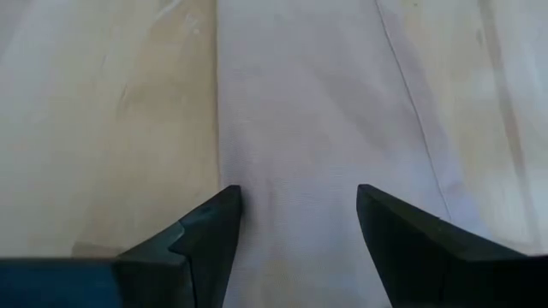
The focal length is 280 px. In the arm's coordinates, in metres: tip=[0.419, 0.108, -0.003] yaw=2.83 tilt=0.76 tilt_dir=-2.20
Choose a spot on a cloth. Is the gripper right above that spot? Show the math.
Cloth: at (317, 112)
Going straight down, the gripper lands at: (293, 205)
Error right in the image ≈ 0.012 m
Error up in the image ≈ 0.044 m
Image right, in the arm's axes = (cos(yaw), sin(yaw)) = (cos(2.83), sin(2.83)) = (-0.952, 0.307)
Image up, in the arm's axes = (-sin(yaw), cos(yaw)) = (-0.307, -0.952)
Move = error right * image right + error up * image up = 0.012 * (-0.952, 0.307) + 0.044 * (-0.307, -0.952) = (-0.025, -0.038) m
Target = tip + move = (0.419, 0.108) + (-0.025, -0.038) = (0.394, 0.070) m
Length of the move = sqrt((-0.025)^2 + (-0.038)^2) = 0.045 m
Lined up (within 0.02 m)? 0.045 >= 0.02, so no
